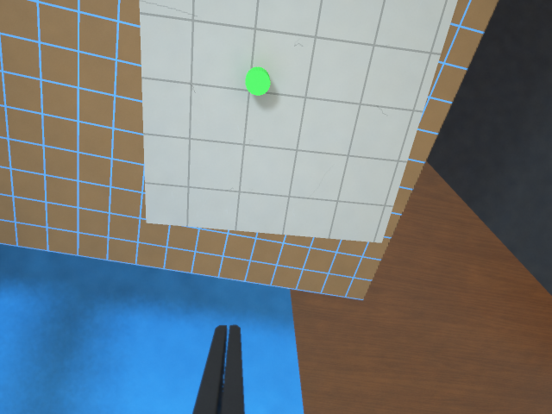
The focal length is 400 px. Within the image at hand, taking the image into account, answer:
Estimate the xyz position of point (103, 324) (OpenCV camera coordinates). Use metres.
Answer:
(-0.305, 0.208, 0.713)

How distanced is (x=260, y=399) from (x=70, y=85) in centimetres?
54.5

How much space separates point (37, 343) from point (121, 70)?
52.4 cm

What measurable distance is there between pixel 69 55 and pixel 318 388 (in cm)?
147.1

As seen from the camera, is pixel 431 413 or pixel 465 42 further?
pixel 431 413

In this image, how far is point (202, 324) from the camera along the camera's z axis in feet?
2.516

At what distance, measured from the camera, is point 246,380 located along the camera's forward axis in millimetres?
684

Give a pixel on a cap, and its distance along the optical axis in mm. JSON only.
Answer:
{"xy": [257, 81], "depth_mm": 335}

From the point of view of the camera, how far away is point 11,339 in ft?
2.124

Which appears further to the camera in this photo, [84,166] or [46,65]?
[84,166]

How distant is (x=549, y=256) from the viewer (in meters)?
0.634

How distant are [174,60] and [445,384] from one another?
5.300 feet

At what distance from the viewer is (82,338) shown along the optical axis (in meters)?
0.679

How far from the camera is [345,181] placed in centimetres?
40.0

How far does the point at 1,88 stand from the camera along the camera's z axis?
0.342 m

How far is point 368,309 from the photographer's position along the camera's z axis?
4.358 feet

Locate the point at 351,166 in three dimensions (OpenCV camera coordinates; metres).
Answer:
(0.073, -0.039, 0.393)

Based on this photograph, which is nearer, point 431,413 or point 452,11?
point 452,11
